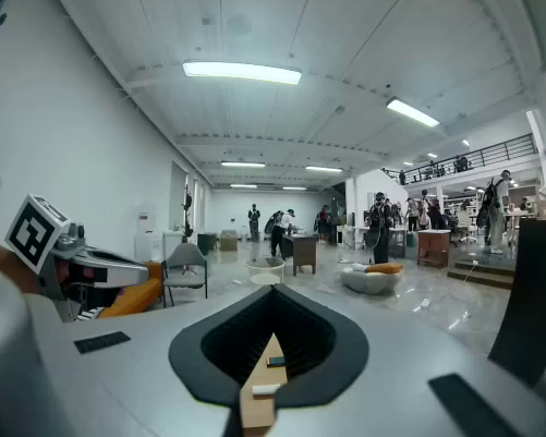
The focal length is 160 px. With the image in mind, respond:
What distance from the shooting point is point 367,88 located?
1.732 m

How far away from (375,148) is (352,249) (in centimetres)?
341.4

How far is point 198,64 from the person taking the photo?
109.8 cm

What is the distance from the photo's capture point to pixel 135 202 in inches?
83.87

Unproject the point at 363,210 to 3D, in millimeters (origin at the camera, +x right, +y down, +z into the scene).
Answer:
(3233, -232, 5434)

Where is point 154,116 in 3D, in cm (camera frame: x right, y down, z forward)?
(-199.9, -166.4, 208.2)

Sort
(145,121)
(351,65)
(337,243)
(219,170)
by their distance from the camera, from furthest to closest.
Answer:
(337,243) > (219,170) > (145,121) > (351,65)

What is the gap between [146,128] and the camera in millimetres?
2167

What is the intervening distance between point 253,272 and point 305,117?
276.6 cm

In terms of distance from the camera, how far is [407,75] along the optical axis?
1.313 meters

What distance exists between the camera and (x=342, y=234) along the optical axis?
19.390 ft

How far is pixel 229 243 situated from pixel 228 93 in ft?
15.449

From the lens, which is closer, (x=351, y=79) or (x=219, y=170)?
(x=351, y=79)

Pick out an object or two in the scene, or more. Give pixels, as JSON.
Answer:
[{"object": "remote", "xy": [275, 362]}]

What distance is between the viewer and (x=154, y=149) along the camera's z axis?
2537 mm

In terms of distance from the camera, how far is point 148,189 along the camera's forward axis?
8.181ft

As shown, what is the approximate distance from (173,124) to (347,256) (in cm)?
539.4

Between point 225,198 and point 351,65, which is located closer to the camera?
point 351,65
